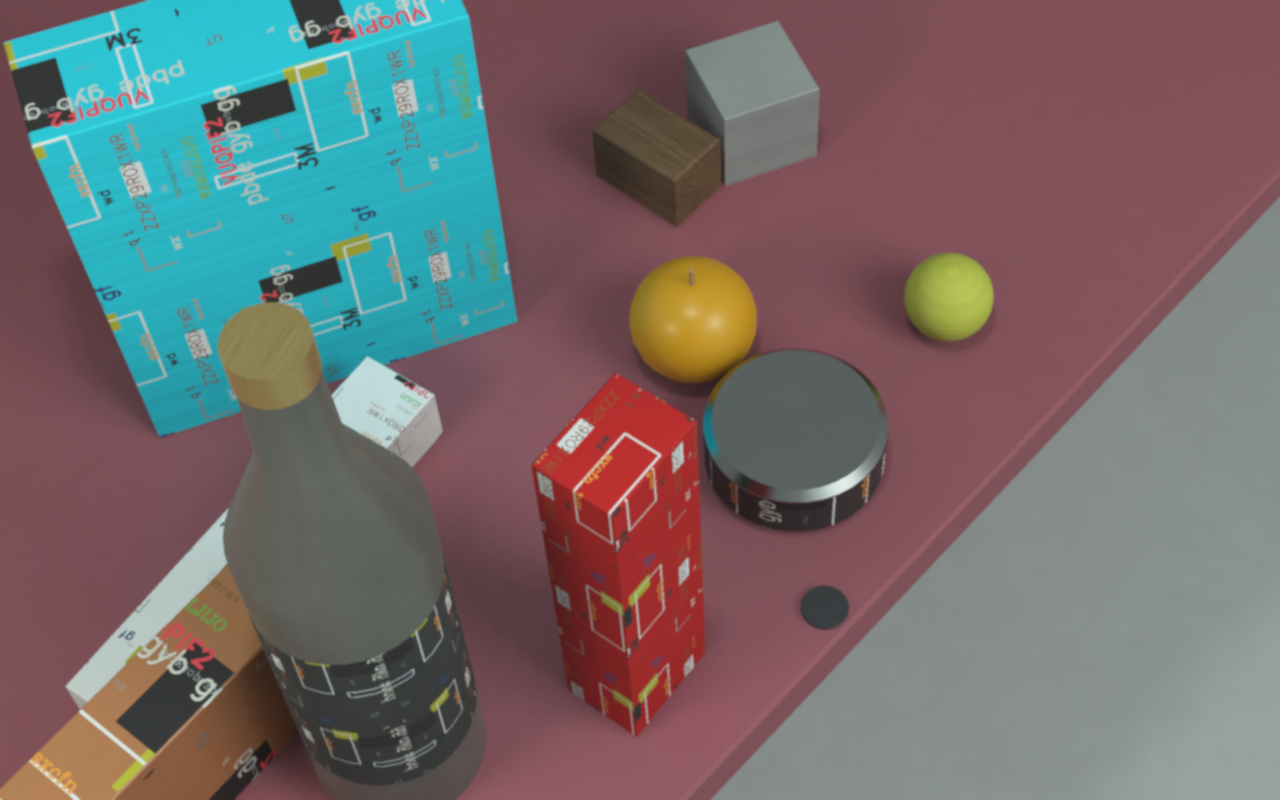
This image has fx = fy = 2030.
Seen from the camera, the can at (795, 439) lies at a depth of 93 cm.
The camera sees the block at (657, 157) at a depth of 102 cm.
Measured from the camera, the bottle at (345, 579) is 71 cm away.
